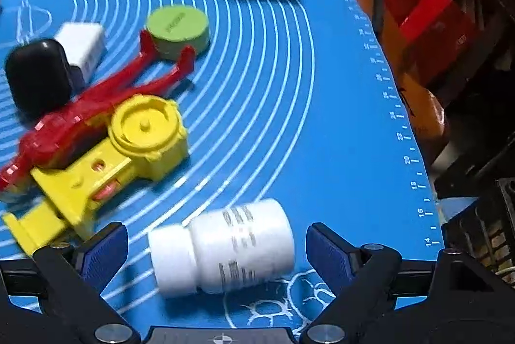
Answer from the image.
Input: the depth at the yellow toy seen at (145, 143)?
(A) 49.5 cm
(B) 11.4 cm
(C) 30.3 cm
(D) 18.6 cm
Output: D
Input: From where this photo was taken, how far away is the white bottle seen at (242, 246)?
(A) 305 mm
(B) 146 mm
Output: B
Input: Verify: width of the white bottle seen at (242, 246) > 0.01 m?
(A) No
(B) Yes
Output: B
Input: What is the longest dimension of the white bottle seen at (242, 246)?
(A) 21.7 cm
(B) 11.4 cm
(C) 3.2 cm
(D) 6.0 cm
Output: D
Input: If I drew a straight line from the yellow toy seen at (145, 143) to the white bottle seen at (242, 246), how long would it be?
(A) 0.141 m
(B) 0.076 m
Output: B
